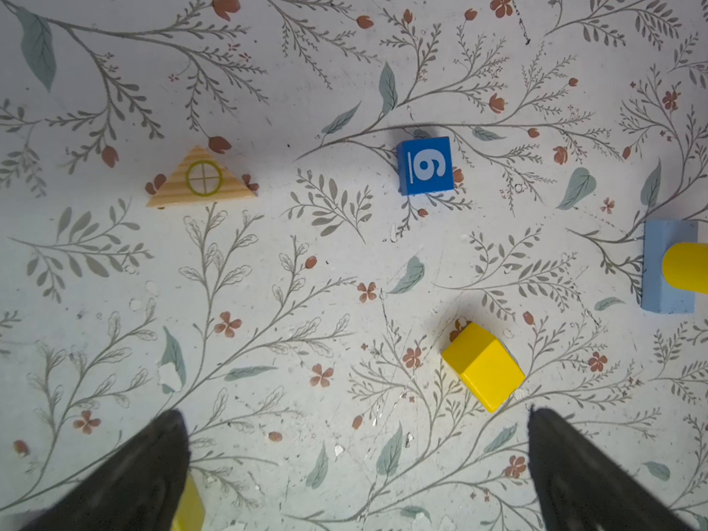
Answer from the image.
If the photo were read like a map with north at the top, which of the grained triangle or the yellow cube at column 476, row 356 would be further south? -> The yellow cube.
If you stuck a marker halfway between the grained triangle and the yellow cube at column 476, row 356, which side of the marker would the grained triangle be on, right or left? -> Left.
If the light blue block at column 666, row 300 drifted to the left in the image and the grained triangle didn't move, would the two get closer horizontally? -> Yes.
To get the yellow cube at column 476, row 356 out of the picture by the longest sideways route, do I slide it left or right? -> Left.
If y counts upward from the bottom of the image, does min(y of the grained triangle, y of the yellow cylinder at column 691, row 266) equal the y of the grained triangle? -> No.
